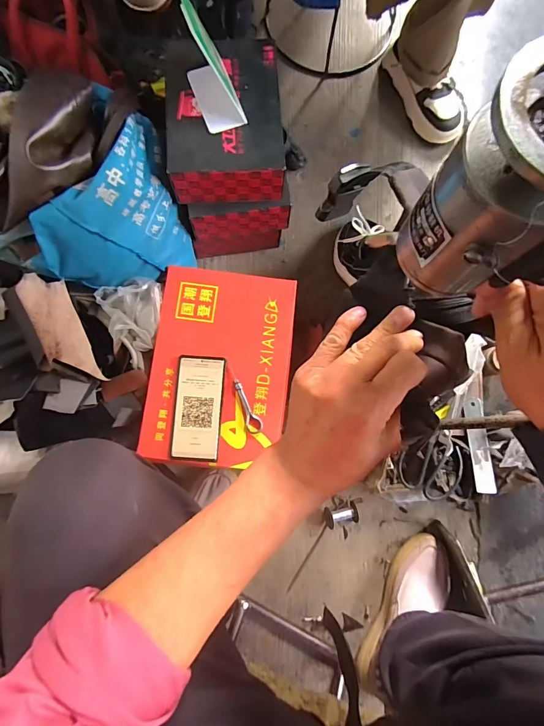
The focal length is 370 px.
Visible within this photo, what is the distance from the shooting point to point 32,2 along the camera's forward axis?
1.777ft

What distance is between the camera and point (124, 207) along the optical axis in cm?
50.9

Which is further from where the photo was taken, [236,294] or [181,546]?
[236,294]

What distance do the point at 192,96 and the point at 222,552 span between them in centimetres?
57.4

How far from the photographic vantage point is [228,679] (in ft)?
1.116

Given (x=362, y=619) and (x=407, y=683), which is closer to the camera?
(x=407, y=683)

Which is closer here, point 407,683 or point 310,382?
point 310,382

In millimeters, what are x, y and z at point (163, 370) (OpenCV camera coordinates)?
(-168, 12, 579)

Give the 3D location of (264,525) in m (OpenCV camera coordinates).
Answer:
(-0.005, 0.116, 0.267)

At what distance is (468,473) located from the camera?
624 millimetres

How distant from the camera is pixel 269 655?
630 millimetres

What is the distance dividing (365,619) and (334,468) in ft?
1.754

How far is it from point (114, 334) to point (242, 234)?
0.278 m

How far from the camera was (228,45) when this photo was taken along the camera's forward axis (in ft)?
1.734

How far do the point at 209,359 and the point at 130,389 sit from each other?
0.450 ft

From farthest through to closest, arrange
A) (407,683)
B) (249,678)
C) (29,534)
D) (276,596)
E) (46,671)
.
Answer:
1. (276,596)
2. (407,683)
3. (249,678)
4. (29,534)
5. (46,671)

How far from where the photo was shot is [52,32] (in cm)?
57.7

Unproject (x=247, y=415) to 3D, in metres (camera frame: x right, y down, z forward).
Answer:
(-0.037, 0.081, 0.574)

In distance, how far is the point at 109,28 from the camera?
0.638m

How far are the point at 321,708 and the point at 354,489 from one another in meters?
0.323

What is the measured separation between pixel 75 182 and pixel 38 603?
0.475m

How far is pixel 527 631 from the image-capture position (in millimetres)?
627

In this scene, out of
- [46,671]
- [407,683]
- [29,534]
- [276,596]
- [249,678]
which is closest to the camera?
[46,671]
